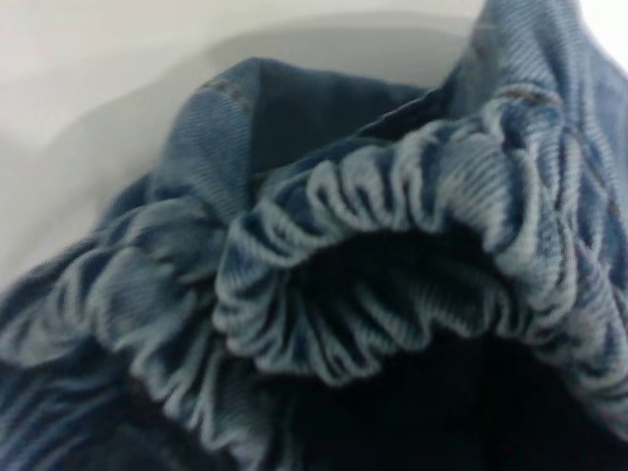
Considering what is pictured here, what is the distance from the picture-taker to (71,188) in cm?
21.7

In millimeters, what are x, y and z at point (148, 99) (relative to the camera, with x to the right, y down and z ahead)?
(-66, -56, 235)

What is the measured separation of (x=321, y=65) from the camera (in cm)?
28.5

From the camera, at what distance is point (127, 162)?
9.06 inches

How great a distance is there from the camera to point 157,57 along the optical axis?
23.8 cm

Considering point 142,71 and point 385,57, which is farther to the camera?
point 385,57

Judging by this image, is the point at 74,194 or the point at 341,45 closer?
the point at 74,194

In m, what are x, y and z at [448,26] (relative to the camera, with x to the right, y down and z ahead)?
(0.072, -0.121, 0.337)

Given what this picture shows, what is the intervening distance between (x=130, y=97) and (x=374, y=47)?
13.1cm

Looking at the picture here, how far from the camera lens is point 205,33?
0.250m

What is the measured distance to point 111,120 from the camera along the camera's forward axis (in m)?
0.226

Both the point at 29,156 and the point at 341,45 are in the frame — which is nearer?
the point at 29,156

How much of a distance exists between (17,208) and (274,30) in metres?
0.134

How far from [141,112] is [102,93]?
0.051ft

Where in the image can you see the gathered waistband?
(392, 255)

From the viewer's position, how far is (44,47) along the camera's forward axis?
214 mm

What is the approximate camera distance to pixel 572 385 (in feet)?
0.364
